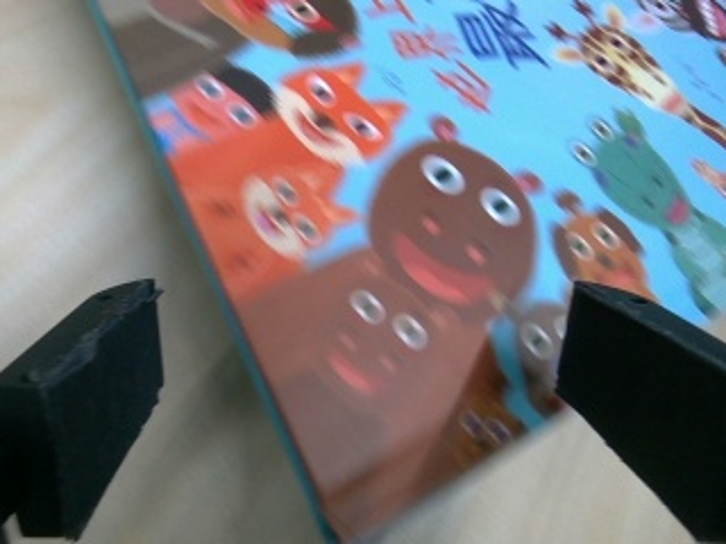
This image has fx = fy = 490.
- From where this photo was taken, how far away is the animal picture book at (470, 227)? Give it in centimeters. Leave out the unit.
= 12.1
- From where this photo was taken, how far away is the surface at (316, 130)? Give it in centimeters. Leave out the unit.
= 11.7
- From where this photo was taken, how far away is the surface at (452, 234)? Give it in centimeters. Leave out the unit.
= 11.8
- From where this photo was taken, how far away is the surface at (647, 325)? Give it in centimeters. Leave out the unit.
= 7.7
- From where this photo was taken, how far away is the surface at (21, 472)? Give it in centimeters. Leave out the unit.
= 5.6
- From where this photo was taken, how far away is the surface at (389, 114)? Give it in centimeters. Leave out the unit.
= 12.7
